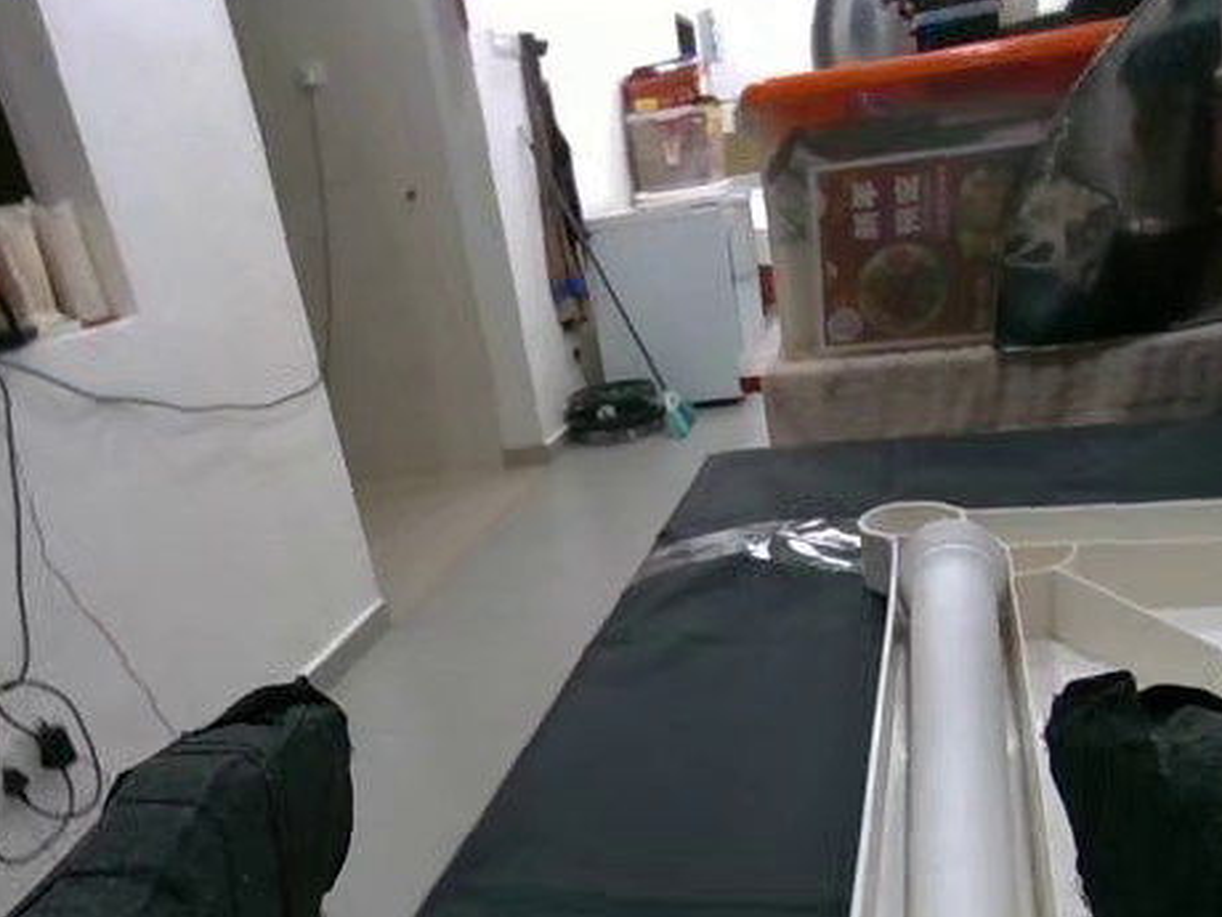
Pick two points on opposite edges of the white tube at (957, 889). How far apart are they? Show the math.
Actual size ≈ 2.7 cm
Edges: (907, 889), (1013, 889)
Size in the image = 1013 − 907 = 106 px
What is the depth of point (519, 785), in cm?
41.8
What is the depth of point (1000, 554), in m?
0.450
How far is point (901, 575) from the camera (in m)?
0.472
